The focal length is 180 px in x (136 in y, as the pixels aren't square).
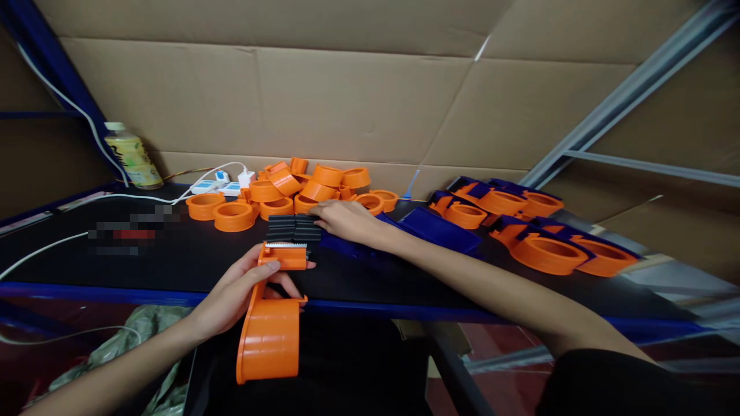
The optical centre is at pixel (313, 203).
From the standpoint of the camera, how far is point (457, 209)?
0.46 m

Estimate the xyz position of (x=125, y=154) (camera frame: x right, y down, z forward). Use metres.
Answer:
(-0.431, -0.148, 0.424)

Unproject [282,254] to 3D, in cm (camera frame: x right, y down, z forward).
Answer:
(-4.1, 8.9, 24.6)

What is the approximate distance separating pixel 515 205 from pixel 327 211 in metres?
0.45

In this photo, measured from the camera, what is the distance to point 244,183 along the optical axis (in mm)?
463

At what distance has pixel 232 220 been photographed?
368 mm

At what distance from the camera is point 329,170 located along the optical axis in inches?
17.21

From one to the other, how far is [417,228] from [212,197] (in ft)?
1.41

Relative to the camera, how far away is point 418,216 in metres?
0.36

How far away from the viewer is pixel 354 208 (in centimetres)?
29.5

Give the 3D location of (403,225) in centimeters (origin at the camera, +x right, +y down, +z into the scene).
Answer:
(18.1, 5.8, 37.5)

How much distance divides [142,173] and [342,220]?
0.53 meters

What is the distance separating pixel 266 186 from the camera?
404mm

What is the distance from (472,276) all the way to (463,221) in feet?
0.92

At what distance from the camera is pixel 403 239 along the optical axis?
25.9 cm

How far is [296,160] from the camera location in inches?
18.90

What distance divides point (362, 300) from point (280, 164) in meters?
0.42

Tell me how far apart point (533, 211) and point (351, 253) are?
48.6cm
